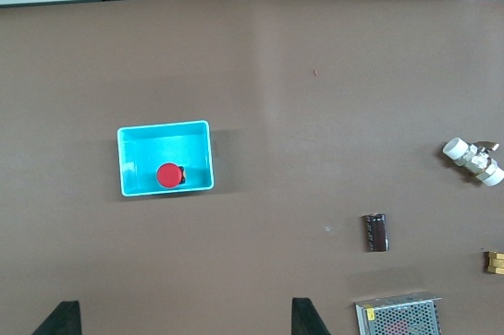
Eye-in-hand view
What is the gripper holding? Nothing.
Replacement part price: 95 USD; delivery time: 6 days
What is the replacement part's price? The replacement part's price is 95 USD.
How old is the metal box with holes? Can't tell from the photo.
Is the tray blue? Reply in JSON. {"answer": "yes"}
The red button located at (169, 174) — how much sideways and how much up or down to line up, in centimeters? Left 5.3cm, up 2.6cm
